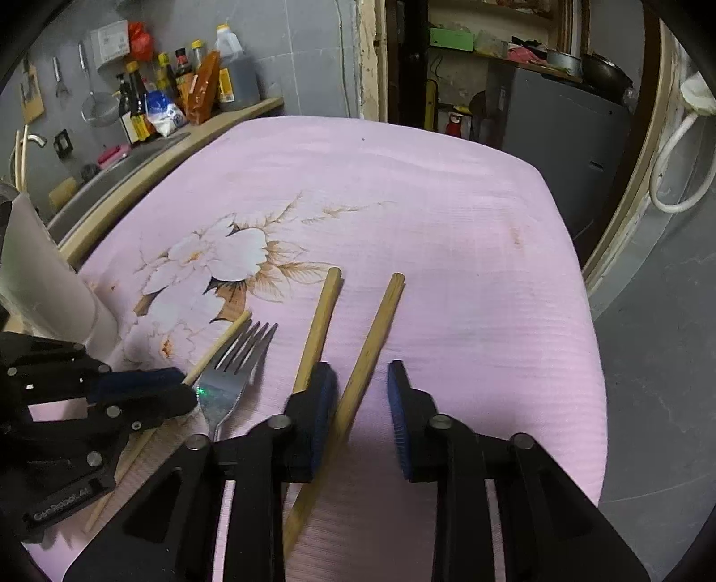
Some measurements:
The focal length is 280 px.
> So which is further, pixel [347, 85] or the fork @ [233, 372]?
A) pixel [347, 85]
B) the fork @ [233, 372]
A)
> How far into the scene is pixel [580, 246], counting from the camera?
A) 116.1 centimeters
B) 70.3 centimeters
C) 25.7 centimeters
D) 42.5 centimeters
B)
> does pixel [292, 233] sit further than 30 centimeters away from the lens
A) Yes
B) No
B)
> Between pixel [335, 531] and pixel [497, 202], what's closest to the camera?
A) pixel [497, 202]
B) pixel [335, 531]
B)
